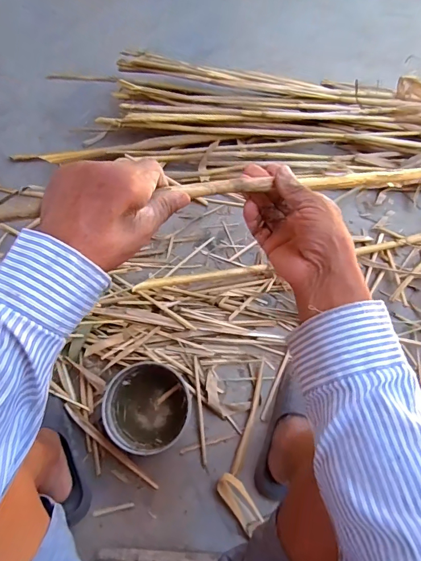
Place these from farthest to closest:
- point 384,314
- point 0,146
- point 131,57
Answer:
1. point 0,146
2. point 131,57
3. point 384,314

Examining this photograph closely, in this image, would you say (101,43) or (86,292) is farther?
(101,43)

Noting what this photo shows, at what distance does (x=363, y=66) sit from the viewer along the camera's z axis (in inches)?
41.84

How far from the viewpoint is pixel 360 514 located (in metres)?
0.29

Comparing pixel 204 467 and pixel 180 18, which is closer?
pixel 204 467

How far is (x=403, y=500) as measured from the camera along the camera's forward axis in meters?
0.27

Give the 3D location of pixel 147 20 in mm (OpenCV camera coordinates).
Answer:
(-171, -702, 1081)

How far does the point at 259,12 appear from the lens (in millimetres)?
1061

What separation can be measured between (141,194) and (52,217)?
7.1 cm

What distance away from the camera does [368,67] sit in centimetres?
106.2

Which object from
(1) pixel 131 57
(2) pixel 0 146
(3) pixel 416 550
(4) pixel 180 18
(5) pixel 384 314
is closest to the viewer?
(3) pixel 416 550

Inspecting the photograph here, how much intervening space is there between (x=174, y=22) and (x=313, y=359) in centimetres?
106.7

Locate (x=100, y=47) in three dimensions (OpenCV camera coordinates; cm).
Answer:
(-28.8, -61.3, 105.5)

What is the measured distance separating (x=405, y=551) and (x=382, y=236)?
76.2cm

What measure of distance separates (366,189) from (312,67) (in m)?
0.36

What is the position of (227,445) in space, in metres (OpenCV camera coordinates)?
(0.034, 0.324, 0.787)

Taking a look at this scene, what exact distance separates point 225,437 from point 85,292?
1.946ft

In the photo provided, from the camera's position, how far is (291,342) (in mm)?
365

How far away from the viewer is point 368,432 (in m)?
0.30

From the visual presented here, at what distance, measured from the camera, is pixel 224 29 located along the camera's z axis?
3.418ft

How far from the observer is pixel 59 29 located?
1065 mm

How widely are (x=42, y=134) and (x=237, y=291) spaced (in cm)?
62.2

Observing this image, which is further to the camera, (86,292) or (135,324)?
(135,324)
